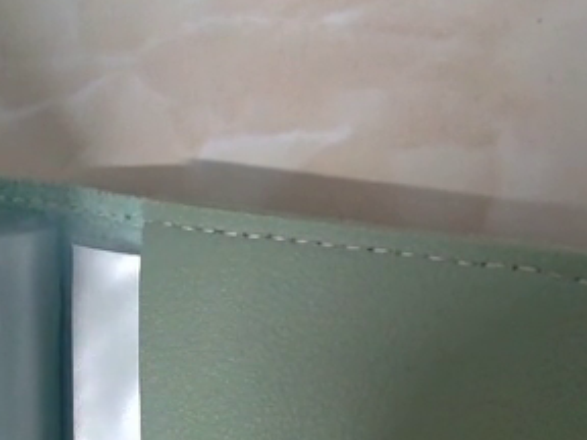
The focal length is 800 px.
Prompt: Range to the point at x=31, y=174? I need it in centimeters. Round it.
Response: 12cm

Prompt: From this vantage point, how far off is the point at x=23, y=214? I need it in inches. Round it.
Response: 4in

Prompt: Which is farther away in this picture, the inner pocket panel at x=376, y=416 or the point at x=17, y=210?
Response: the point at x=17, y=210

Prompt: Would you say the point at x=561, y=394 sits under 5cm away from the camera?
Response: no

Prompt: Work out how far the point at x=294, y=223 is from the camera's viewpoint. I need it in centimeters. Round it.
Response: 9cm

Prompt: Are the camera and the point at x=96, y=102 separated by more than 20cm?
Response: no

